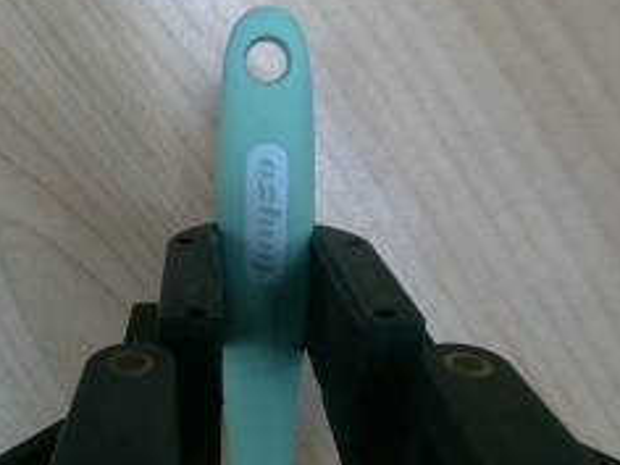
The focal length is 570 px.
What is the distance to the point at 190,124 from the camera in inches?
4.69

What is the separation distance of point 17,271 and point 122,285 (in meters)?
0.023

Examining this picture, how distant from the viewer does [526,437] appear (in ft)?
0.203

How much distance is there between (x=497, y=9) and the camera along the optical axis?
0.130 meters

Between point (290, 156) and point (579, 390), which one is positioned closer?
point (290, 156)

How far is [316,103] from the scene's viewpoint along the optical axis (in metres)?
0.124

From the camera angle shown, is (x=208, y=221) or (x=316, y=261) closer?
(x=316, y=261)

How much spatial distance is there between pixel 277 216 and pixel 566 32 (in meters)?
0.083

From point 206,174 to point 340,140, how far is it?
0.098 feet

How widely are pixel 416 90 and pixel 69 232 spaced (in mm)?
81

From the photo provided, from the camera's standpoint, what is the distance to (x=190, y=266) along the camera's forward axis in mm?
85

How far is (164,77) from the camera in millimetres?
117

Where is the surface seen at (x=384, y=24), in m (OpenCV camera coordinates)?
(0.015, -0.044, 0.126)

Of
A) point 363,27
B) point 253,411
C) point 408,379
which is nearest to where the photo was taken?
point 408,379

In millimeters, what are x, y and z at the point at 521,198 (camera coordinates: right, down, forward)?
(46, -8, 136)

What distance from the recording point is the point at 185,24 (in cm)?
11.7

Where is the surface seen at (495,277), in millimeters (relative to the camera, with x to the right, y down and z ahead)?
(41, 10, 137)

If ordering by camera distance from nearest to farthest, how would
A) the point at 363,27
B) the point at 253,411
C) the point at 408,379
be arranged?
the point at 408,379
the point at 253,411
the point at 363,27

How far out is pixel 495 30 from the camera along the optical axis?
0.429ft

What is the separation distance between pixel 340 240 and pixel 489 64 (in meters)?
0.061

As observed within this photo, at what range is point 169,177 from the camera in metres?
0.119

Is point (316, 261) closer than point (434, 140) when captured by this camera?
Yes

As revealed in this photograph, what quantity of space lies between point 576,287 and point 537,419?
0.084 meters
